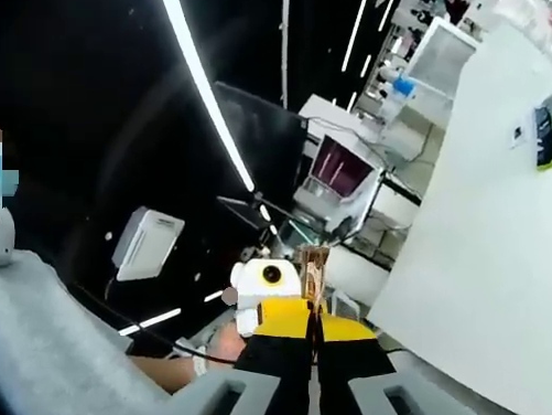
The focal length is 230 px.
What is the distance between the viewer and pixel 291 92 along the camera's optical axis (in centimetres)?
410.0

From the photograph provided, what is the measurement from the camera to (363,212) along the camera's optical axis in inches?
28.17

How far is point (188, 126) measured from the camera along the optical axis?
2534 millimetres

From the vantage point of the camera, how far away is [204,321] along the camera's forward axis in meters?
4.814

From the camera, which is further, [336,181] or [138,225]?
[138,225]

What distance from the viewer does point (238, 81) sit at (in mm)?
2773

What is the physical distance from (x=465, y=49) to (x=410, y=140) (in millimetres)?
2809

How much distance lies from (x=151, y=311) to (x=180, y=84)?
13.487 ft

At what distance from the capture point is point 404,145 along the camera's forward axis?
3217 mm

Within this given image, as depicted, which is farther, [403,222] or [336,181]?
[403,222]

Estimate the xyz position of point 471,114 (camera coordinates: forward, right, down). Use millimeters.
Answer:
(461, 555, -278)

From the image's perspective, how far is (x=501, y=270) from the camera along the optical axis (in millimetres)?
179

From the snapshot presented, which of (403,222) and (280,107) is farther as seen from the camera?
(403,222)

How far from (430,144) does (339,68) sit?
9.847 feet

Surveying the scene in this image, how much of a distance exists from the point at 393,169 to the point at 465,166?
4271mm

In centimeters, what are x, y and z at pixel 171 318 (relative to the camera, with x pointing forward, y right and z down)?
(463.7, -253.6, 254.4)

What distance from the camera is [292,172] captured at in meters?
1.092

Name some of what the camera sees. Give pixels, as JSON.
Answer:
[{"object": "grey sleeve", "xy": [32, 349]}, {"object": "desk", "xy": [517, 261]}]
